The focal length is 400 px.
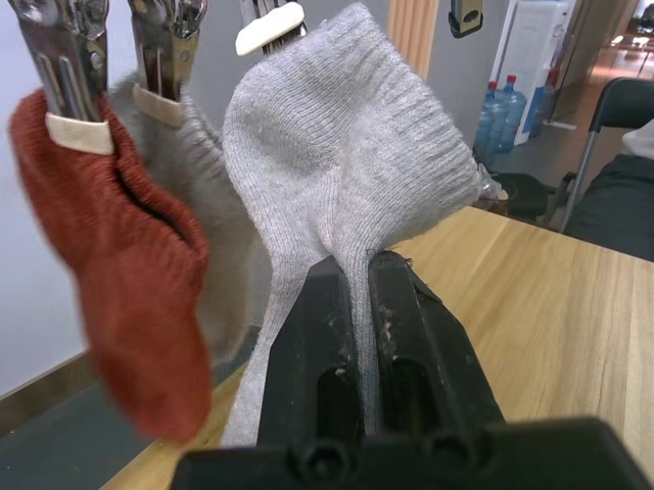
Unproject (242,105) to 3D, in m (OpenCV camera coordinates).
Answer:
(-0.023, -0.037, 0.110)

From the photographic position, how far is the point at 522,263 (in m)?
0.426

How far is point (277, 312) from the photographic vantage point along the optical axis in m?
0.102

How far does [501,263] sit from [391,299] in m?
0.388

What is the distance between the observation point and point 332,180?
0.364 feet

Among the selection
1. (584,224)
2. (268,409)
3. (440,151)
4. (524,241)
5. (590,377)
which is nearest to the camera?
(268,409)

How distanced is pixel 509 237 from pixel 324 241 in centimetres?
42.2

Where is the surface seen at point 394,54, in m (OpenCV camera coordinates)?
(0.016, -0.044, 0.095)

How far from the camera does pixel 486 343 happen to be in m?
0.327

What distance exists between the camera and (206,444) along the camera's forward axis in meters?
0.247

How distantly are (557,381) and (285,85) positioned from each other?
0.314 meters

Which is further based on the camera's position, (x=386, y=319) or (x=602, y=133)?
(x=602, y=133)

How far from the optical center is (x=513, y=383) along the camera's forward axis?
11.75 inches

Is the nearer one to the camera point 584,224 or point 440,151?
point 440,151

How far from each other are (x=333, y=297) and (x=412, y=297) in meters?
0.015

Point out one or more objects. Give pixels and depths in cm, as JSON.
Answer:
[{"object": "soft light grey ankle sock", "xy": [348, 143], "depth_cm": 10.6}]

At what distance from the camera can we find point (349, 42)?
9.7 centimetres

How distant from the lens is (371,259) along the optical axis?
0.287 feet
